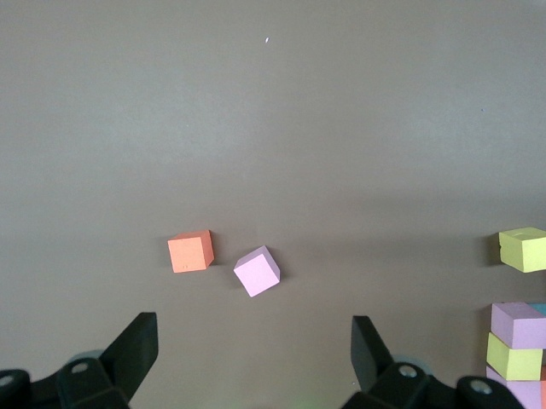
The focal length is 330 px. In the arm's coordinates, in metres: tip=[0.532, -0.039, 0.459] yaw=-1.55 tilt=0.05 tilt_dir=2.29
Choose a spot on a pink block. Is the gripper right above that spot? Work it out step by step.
Pink block: at (257, 270)
Where the gripper would land: (279, 212)
Offset right in the image ≈ -0.038 m
Offset up in the image ≈ -0.095 m
Image right, in the arm's axes = (cos(yaw), sin(yaw)) = (cos(-1.55), sin(-1.55)) = (0.021, -1.000)
Image up, in the arm's axes = (-sin(yaw), cos(yaw)) = (1.000, 0.021)
Move = offset right · image right + offset up · image up = -0.038 · (0.021, -1.000) + (-0.095) · (1.000, 0.021) = (-0.096, 0.036) m
Target = tip + move = (0.532, -0.039) + (-0.096, 0.036) = (0.436, -0.003) m
Length of the move = √((-0.096)² + 0.036²) = 0.103 m
Lined up (within 0.02 m)? 0.103 ≥ 0.02, so no
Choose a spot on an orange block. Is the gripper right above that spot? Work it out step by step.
Orange block: at (190, 249)
Where the gripper would land: (279, 212)
Offset right in the image ≈ -0.154 m
Offset up in the image ≈ -0.056 m
Image right, in the arm's axes = (cos(yaw), sin(yaw)) = (cos(-1.55), sin(-1.55)) = (0.021, -1.000)
Image up, in the arm's axes = (-sin(yaw), cos(yaw)) = (1.000, 0.021)
Move = offset right · image right + offset up · image up = -0.154 · (0.021, -1.000) + (-0.056) · (1.000, 0.021) = (-0.059, 0.153) m
Target = tip + move = (0.532, -0.039) + (-0.059, 0.153) = (0.473, 0.114) m
Length of the move = √((-0.059)² + 0.153²) = 0.164 m
Lined up (within 0.02 m)? 0.164 ≥ 0.02, so no
